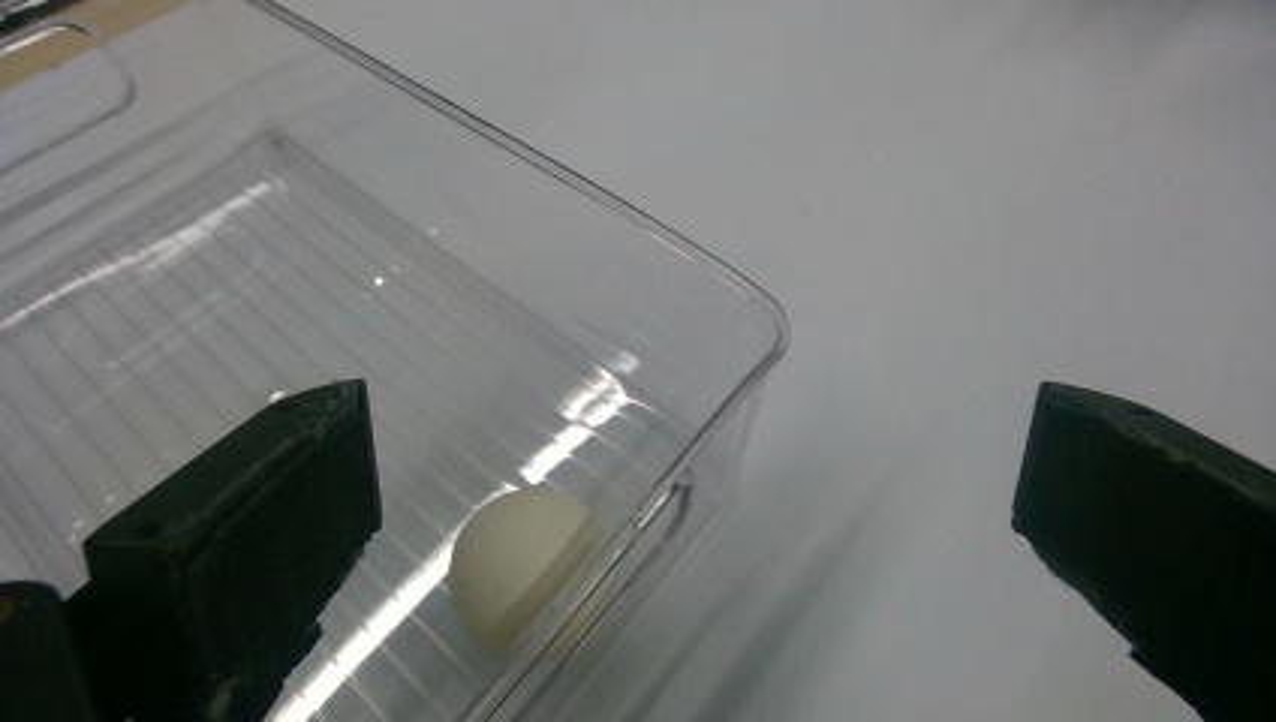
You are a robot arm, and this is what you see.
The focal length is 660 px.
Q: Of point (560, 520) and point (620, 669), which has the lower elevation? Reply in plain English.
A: The one that's lower is point (620, 669).
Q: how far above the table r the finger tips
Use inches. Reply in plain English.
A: The tool tip's height over the table is 3.7 inches.
